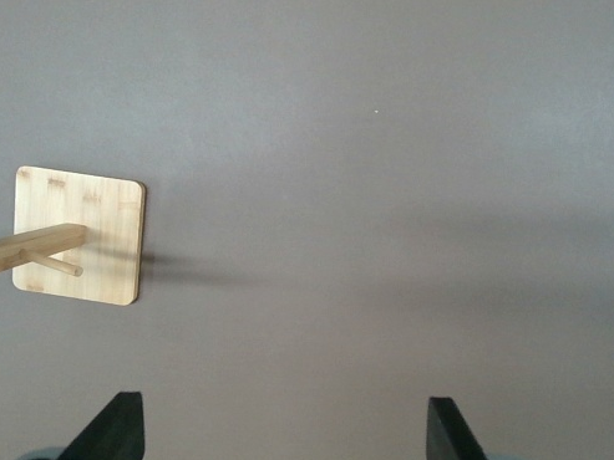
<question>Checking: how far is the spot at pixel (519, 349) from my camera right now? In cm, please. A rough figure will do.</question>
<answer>Roughly 61 cm.</answer>
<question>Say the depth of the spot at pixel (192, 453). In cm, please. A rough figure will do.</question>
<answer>It's roughly 65 cm from the lens.</answer>
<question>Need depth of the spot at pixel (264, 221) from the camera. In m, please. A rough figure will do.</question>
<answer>Approximately 0.60 m.</answer>
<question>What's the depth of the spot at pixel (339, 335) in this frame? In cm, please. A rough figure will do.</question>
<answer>About 62 cm.</answer>
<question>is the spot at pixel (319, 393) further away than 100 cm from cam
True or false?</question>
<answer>False</answer>
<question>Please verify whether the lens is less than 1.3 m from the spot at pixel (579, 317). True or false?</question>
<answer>True</answer>
